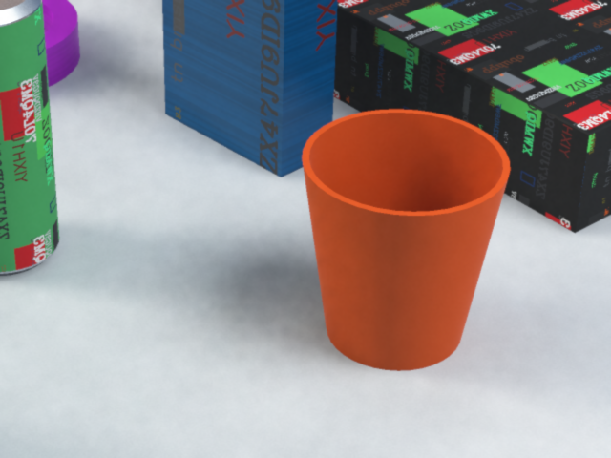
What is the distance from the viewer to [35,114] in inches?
27.09

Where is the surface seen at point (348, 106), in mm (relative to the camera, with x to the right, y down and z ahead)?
(24, -69, 872)

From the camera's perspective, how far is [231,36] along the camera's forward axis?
0.789 meters

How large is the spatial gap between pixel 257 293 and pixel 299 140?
0.114 meters

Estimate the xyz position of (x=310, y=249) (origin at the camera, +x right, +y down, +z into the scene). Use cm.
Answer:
(0.3, 1.0, 75.0)

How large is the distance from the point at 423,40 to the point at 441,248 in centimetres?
21.5

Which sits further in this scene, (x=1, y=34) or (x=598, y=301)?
(x=598, y=301)

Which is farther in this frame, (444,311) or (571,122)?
(571,122)

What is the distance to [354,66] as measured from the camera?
33.66 inches

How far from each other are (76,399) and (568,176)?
266 millimetres

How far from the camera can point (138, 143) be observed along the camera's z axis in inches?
32.72

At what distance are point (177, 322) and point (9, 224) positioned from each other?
89 millimetres

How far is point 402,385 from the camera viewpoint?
665mm

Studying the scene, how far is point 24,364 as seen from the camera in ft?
2.198

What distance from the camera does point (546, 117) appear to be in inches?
29.71

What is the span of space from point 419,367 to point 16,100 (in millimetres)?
210

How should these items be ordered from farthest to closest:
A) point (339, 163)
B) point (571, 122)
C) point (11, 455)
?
point (571, 122)
point (339, 163)
point (11, 455)

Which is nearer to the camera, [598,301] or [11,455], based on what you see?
[11,455]

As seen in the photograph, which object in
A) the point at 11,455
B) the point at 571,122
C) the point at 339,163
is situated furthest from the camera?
the point at 571,122

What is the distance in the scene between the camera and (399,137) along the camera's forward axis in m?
0.689

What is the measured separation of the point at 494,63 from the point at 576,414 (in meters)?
0.218

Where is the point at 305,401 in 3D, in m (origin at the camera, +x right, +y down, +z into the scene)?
(0.000, 0.073, 0.655)

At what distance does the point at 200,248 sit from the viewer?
2.456ft
